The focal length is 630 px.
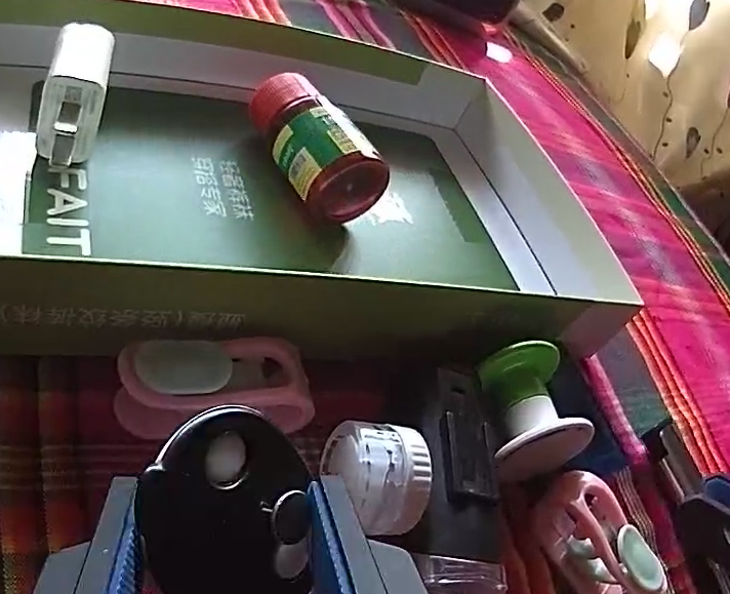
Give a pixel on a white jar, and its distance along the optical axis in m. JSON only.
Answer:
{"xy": [379, 474], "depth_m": 0.139}

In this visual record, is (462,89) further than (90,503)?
Yes

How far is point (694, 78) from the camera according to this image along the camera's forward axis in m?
0.628

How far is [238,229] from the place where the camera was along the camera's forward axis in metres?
0.205

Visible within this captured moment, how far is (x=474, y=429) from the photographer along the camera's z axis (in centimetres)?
16.6

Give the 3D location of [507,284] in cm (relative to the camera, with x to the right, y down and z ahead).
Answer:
(5.9, -0.5, 25.6)

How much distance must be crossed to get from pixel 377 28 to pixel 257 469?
1.201ft

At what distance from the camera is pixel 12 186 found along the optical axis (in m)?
0.172

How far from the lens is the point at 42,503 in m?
0.121

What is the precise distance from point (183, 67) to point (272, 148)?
57 millimetres

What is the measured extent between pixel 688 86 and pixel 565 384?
0.586 m

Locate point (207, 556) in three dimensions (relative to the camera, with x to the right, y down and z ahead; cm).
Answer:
(-2.6, 4.5, 10.1)

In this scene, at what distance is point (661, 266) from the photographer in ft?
1.179

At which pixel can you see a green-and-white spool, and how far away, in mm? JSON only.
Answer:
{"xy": [526, 405], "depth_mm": 182}

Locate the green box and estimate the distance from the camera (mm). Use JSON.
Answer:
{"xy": [253, 316], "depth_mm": 156}

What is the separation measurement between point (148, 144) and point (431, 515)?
0.159 m

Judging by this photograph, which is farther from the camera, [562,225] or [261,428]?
[562,225]

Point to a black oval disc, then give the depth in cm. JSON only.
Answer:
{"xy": [225, 559], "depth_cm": 10.2}

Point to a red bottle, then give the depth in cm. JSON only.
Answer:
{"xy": [315, 142], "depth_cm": 21.8}

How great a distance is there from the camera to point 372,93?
0.955 feet

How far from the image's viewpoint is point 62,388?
0.466ft

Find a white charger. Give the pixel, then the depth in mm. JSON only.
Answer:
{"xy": [75, 84], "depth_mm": 170}

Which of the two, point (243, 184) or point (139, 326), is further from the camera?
point (243, 184)
